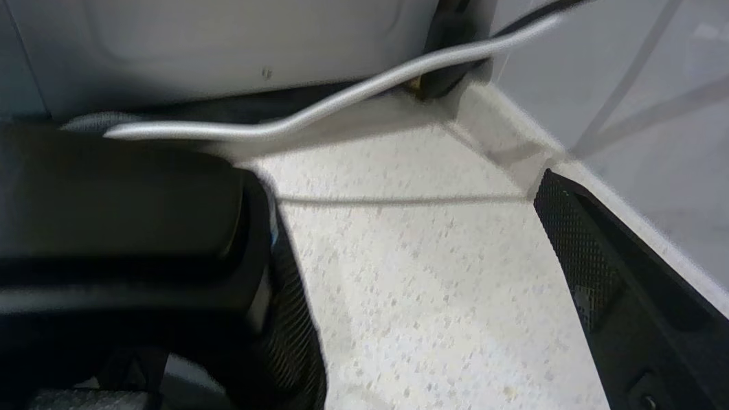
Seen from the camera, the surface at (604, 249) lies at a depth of 9.1 cm.
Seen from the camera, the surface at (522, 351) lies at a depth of 27.8 cm.
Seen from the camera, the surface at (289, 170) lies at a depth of 34.1 cm.
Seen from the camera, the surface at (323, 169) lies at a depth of 35.3 cm.
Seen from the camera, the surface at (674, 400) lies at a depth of 7.0 cm.
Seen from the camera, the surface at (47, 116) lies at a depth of 28.6 cm.
